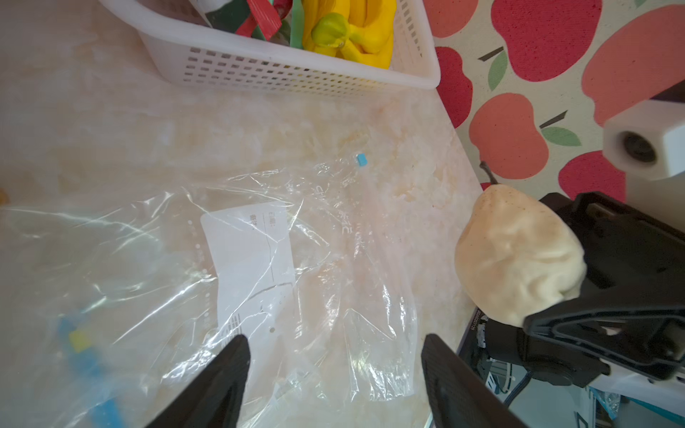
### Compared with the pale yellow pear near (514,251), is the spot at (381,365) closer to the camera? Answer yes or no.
No

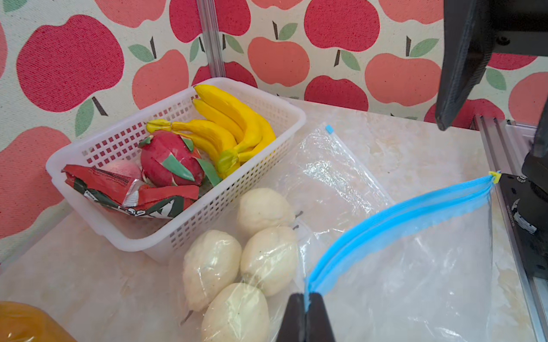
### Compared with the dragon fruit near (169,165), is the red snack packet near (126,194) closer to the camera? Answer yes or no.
Yes

